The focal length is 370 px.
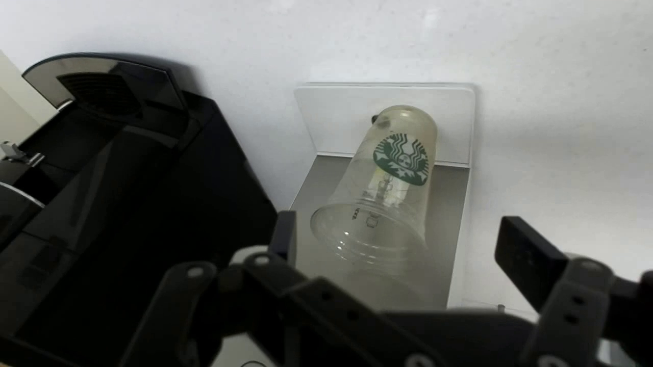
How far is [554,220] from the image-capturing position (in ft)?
1.428

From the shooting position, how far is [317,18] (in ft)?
1.130

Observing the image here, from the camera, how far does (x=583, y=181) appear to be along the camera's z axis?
1.242 feet

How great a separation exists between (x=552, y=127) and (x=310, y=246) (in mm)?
253

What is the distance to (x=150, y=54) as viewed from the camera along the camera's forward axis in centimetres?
46.0

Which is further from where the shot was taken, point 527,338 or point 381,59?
point 381,59

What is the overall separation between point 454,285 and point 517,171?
150 mm

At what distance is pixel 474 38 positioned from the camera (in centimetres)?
30.9

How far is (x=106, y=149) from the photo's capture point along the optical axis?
0.429m

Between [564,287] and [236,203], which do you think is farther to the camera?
[236,203]

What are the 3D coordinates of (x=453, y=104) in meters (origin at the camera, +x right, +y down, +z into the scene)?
(0.115, -0.074, 0.343)

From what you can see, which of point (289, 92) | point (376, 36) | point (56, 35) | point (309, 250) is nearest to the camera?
point (376, 36)

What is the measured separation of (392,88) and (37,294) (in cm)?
36.5

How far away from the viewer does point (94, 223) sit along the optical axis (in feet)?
1.214

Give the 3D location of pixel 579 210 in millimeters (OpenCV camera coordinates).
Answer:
(274, 28, 410)

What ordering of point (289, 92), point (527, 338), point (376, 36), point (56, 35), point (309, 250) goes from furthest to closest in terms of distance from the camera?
point (56, 35) → point (289, 92) → point (309, 250) → point (376, 36) → point (527, 338)

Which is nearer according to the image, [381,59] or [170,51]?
[381,59]

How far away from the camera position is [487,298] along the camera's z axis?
2.040 feet

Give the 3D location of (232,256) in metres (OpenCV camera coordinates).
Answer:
(-0.146, 0.108, 0.567)

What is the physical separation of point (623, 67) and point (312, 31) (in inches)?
10.09

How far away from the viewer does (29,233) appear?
1.172 feet

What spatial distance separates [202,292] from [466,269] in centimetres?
54.6

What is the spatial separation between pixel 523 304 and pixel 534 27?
18.39 inches
